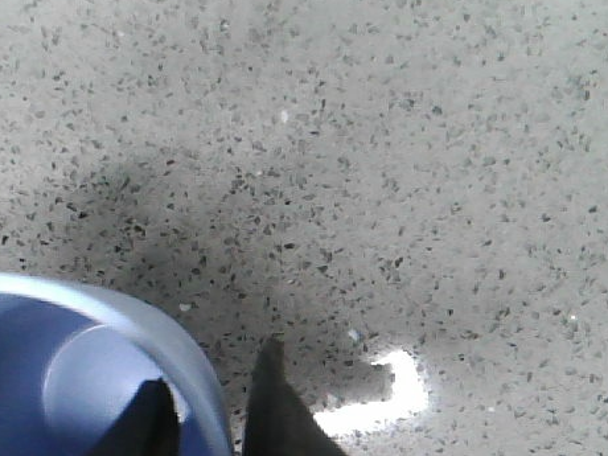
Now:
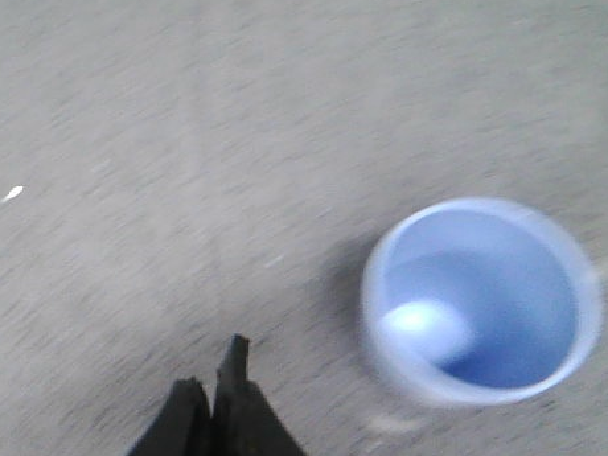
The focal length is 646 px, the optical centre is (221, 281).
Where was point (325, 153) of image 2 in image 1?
out of view
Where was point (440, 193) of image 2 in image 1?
out of view
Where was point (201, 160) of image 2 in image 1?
out of view
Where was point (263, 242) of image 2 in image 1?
[421, 70]
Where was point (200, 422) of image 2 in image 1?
on the gripper
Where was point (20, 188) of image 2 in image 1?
out of view
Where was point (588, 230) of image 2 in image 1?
out of view
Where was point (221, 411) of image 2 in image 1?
on the gripper
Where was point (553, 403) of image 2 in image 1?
out of view
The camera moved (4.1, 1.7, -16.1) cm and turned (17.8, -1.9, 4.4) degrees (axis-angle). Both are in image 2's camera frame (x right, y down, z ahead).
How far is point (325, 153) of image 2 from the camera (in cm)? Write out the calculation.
In image 1: out of view, so can't triangulate
Estimated depth: about 37.9 cm
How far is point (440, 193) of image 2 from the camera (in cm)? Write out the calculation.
In image 1: out of view, so can't triangulate
Estimated depth: about 36.5 cm
